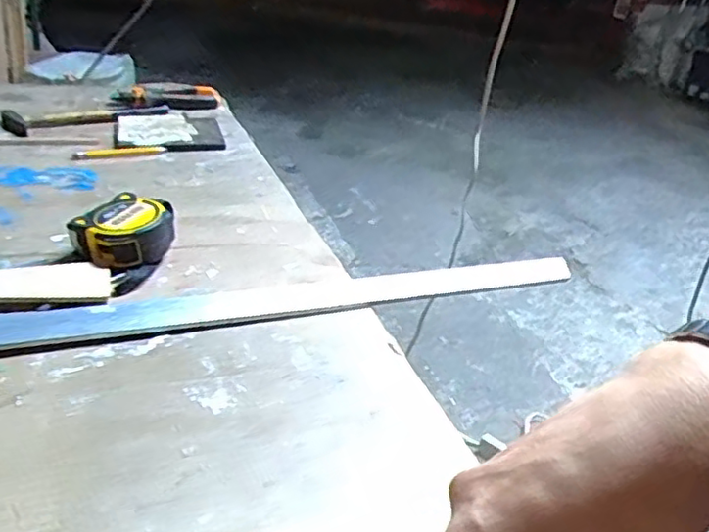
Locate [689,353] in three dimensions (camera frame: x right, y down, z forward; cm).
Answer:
(11.4, 3.0, 22.4)

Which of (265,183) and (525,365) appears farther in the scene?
(525,365)

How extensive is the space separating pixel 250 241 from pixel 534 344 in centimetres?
145.4

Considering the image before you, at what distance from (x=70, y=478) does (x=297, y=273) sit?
0.847ft

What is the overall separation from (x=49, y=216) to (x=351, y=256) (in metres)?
1.687

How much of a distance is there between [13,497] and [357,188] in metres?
2.500

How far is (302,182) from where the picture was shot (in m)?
2.800

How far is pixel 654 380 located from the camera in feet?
0.727

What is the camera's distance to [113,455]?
0.357m

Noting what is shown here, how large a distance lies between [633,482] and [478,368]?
1598mm

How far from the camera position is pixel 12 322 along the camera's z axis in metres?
0.439

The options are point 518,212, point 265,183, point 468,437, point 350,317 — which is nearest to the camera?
point 350,317

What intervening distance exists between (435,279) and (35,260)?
0.326 m

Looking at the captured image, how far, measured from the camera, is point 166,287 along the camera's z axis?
1.689 feet

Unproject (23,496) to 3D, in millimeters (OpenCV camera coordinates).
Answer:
(-163, 114, 326)

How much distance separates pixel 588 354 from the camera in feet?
6.216

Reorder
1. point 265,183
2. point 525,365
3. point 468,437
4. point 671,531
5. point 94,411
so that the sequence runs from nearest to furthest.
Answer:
point 671,531 < point 94,411 < point 265,183 < point 468,437 < point 525,365

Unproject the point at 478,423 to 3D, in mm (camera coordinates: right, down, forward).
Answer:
(298, 380, 1587)

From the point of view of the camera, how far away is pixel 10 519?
317 mm

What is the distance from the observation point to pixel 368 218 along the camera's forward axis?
2.545 metres

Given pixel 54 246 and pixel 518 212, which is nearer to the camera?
pixel 54 246

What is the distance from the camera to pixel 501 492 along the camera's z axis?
0.756 feet

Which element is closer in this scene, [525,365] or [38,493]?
[38,493]
